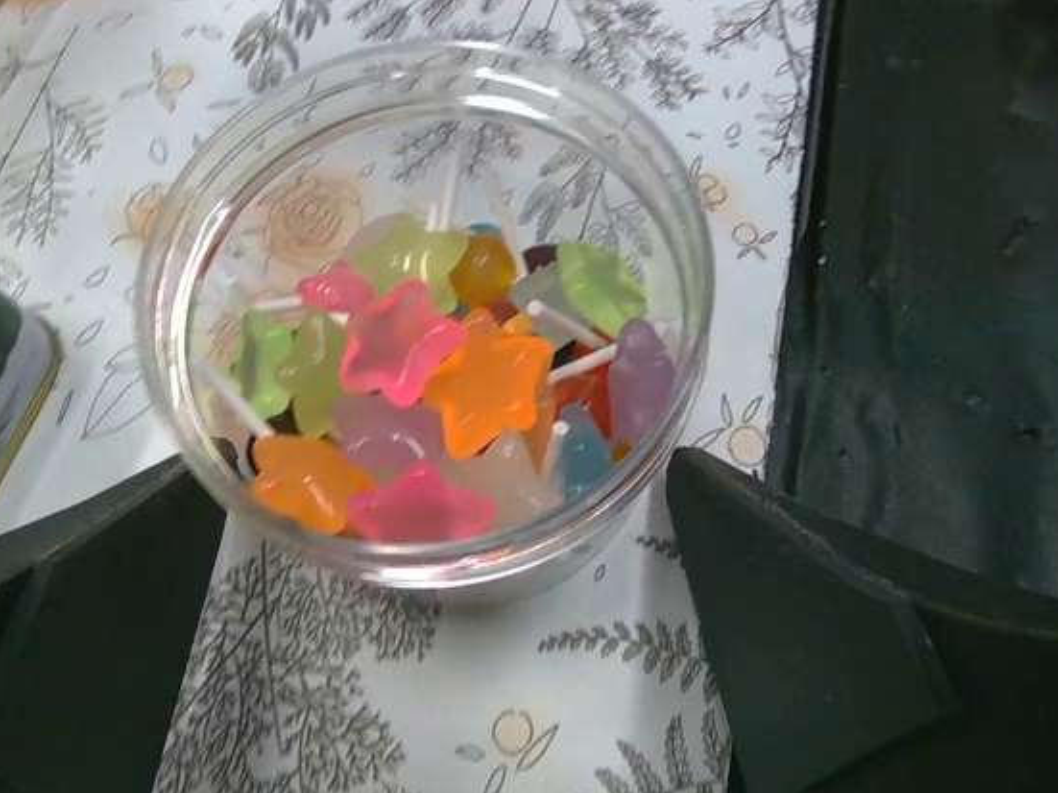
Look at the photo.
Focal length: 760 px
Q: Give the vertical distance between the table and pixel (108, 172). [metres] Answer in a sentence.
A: Its height is 0.000 metres.
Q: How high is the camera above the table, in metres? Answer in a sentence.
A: It's 0.152 metres up.
